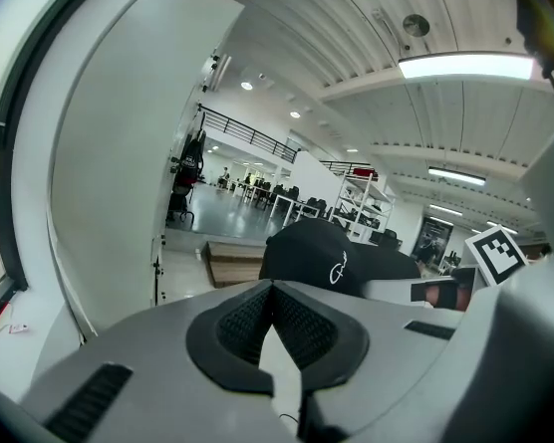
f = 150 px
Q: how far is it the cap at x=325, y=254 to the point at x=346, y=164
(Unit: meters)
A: A string stretched from the cap at x=325, y=254 to the point at x=346, y=164 would measure 9.51 metres.
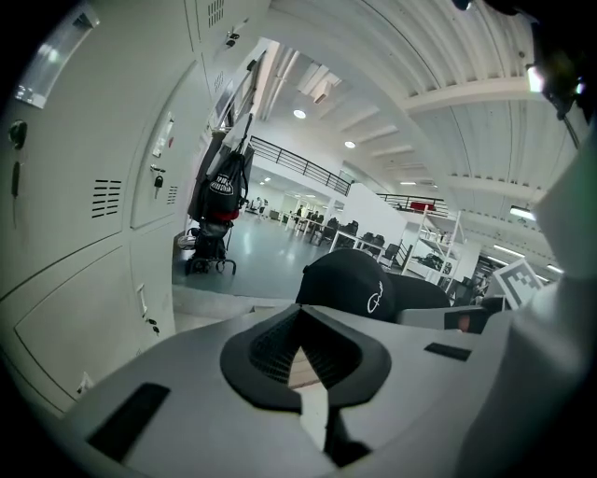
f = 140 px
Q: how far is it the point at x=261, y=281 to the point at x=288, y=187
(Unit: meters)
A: A string stretched from the point at x=261, y=281 to the point at x=288, y=187 would measure 6.65 metres.
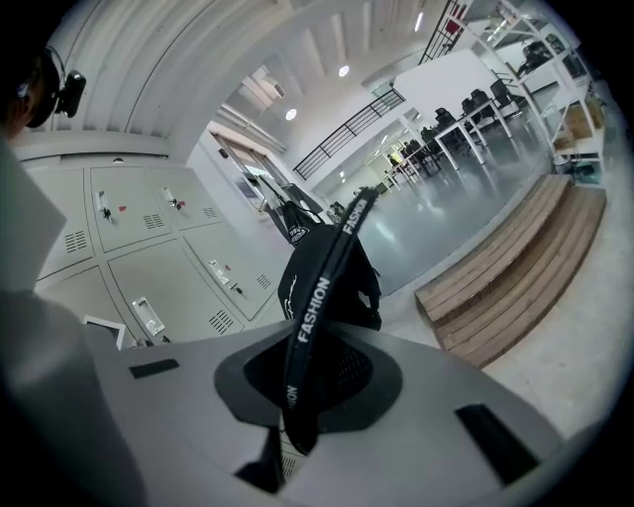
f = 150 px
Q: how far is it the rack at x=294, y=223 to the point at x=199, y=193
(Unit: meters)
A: A string stretched from the rack at x=294, y=223 to the point at x=199, y=193 would measure 0.68 metres.
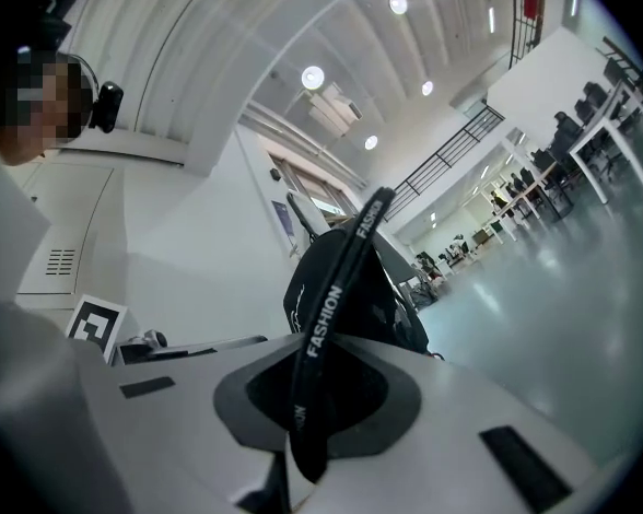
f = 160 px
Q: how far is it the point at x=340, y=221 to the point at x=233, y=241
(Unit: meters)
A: A string stretched from the point at x=340, y=221 to the point at x=233, y=241 would measure 0.72 metres.
